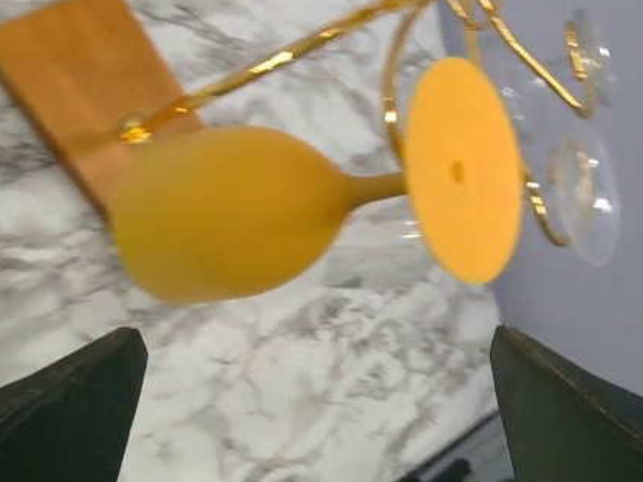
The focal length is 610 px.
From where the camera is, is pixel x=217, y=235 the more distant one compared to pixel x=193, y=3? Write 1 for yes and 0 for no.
0
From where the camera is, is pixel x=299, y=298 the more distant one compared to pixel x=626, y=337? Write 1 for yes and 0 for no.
0
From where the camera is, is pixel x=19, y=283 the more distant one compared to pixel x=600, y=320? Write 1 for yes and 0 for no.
0
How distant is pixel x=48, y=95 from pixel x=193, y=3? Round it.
From pixel x=193, y=3 to pixel x=48, y=95 it is 19 cm.
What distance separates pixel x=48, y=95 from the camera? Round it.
In this image, the depth of pixel x=48, y=95 is roughly 44 cm.
